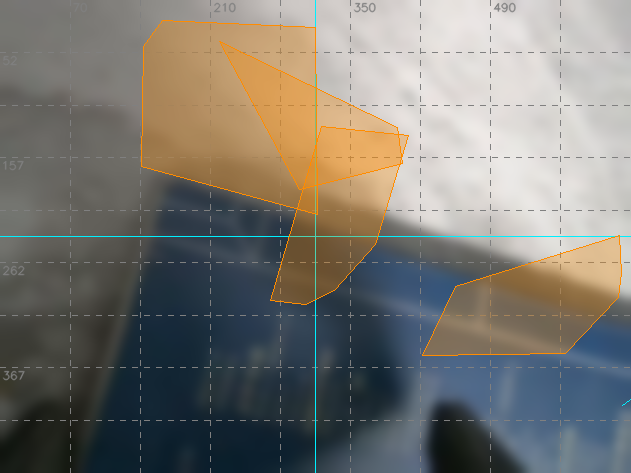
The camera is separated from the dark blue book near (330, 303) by 10.3 cm.
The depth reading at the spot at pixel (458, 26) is 11.3 cm.
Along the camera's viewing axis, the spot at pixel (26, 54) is 8.5 cm out.
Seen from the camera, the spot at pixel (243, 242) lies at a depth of 9.7 cm.
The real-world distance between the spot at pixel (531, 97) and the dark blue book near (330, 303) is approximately 6.1 cm.
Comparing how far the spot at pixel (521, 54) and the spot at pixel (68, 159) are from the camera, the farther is the spot at pixel (521, 54).
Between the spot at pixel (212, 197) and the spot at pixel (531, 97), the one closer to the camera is the spot at pixel (212, 197).
